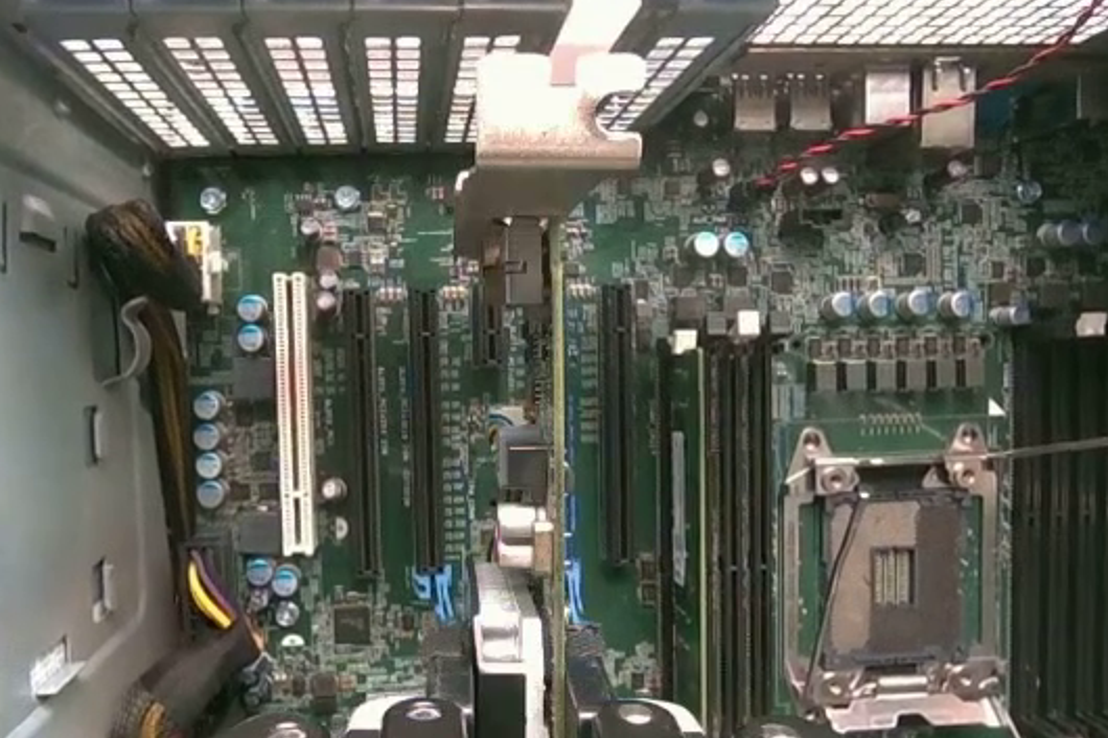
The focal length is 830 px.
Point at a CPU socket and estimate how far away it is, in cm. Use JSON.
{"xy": [897, 582], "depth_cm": 27.8}
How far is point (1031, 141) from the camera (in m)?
0.276
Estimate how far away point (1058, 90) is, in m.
0.258
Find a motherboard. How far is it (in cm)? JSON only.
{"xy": [845, 289], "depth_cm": 27.4}
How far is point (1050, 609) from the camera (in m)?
0.282
